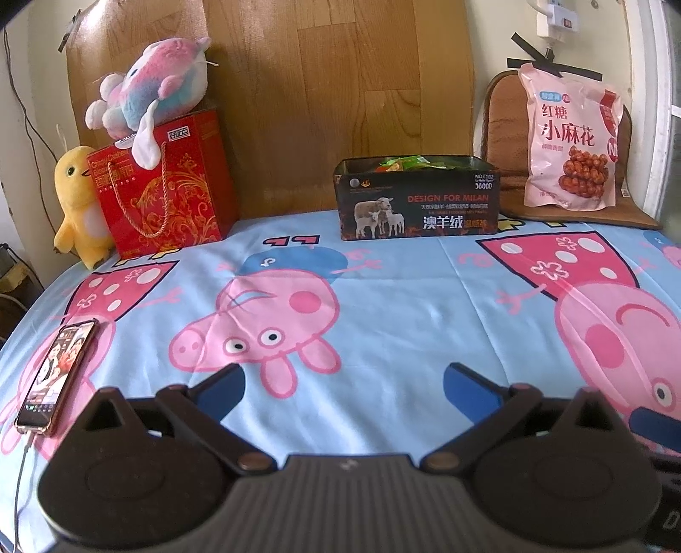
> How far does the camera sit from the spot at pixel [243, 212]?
51.9 centimetres
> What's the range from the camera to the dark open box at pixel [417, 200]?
35.1 centimetres
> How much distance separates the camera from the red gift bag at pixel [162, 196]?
38.7 centimetres
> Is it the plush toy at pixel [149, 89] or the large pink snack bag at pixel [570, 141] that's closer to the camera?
the plush toy
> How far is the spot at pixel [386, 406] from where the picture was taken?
19.0 centimetres
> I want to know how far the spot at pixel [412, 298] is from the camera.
27.4 centimetres
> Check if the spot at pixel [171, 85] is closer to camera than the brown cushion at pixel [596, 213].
yes
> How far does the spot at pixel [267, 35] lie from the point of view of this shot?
35.2 centimetres
